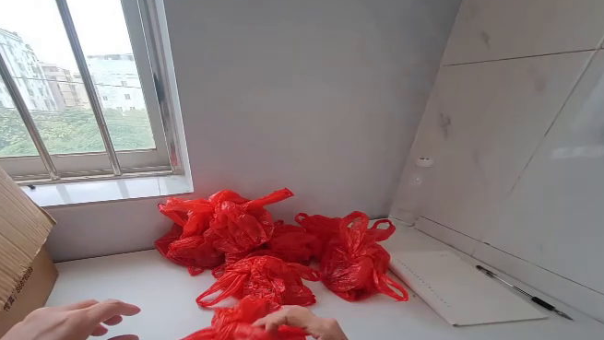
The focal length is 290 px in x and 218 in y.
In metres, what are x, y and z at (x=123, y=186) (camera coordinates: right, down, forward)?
(-0.422, 0.045, 0.642)

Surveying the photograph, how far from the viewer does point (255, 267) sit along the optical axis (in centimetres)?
43.5

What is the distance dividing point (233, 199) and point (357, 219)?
23.3cm

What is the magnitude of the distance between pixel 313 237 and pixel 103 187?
1.666 feet

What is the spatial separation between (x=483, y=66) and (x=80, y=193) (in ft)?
2.839

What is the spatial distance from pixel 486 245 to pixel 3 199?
0.837 metres

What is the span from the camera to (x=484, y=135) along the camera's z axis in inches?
24.69

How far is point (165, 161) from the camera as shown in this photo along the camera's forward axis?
2.388 ft

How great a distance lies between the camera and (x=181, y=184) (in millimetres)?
640

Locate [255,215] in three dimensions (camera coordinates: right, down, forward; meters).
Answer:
(-0.079, 0.104, 0.496)

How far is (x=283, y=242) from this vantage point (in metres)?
0.513

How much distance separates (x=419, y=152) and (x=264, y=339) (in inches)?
24.35

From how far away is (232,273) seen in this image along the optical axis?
1.440 ft

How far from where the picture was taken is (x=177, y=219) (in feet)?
1.691

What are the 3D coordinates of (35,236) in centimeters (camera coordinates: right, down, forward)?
(-36.9, 11.5, 33.6)

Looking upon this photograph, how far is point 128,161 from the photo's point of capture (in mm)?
717

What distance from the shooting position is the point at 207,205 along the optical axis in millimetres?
515
